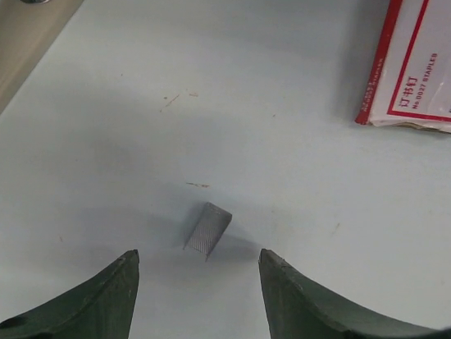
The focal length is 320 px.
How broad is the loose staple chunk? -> Around 1.4 cm.
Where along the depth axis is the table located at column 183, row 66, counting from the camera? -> Around 12.8 cm.
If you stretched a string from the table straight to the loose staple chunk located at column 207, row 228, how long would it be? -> Around 7.4 cm.
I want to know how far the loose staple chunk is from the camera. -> Around 15.5 cm.
